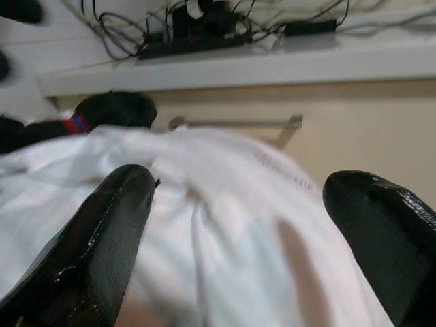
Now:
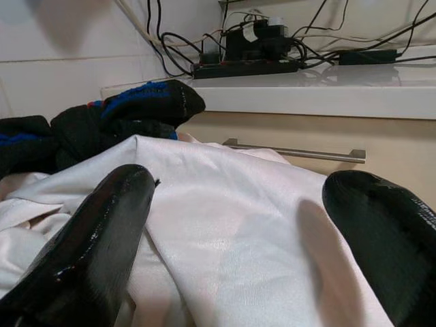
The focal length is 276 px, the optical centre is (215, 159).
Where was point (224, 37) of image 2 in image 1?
[170, 15]
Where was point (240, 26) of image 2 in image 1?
[184, 2]
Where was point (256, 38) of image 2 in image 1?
[201, 15]
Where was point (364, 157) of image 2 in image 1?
[301, 122]
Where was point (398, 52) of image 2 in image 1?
[337, 22]
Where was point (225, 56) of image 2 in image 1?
[172, 34]
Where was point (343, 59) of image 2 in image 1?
[288, 31]
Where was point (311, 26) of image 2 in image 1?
[255, 0]
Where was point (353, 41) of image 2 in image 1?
[296, 13]
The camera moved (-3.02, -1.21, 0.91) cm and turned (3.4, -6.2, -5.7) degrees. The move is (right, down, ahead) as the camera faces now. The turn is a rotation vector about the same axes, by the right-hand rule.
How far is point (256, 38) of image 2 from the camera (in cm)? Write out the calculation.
Same point in image 1: (201, 15)
Lens distortion: small
With the camera's turn undone = (201, 15) rotated by (-3.4, 6.2, 5.7) degrees = (244, 36)
Shift in x = 244 - 256 = -12 px
Pixels from centre = 244 - 215 = 29 px
Depth = (focal length · move right - pixels from centre · move ahead) / shift = (276 · (-3.02) - 29 · 0.91) / (-12) = (-833.52 - 26.39) / (-12) = -859.91 / (-12) = 71.7 cm
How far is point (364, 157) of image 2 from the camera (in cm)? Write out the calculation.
Same point in image 1: (301, 122)
Lens distortion: small
With the camera's turn undone = (301, 122) rotated by (-3.4, 6.2, 5.7) degrees = (337, 148)
Shift in x = 337 - 364 = -27 px
Pixels from centre = 337 - 215 = 122 px
Depth = (focal length · move right - pixels from centre · move ahead) / shift = (276 · (-3.02) - 122 · 0.91) / (-27) = (-833.52 - 111.02) / (-27) = -944.54 / (-27) = 35.0 cm
